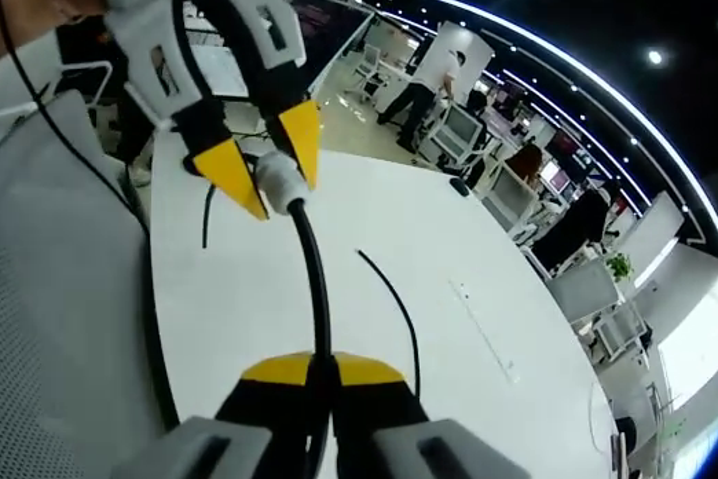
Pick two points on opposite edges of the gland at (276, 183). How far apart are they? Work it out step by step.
Real size ≈ 2.1 cm
Edge pixels: (262, 195), (296, 168)
Size in pixels = √((296 - 262)² + (195 - 168)²) = 43 px
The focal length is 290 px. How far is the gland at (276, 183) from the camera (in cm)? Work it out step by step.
Distance from the camera = focal length × real size / size in pixels = 290 × 2.1 / 43 = 14.2 cm
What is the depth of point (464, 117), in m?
2.442
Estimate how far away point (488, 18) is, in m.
3.276
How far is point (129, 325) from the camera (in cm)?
26.1
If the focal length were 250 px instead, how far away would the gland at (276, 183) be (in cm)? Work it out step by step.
Distance from the camera = focal length × real size / size in pixels = 250 × 2.1 / 43 = 12.2 cm
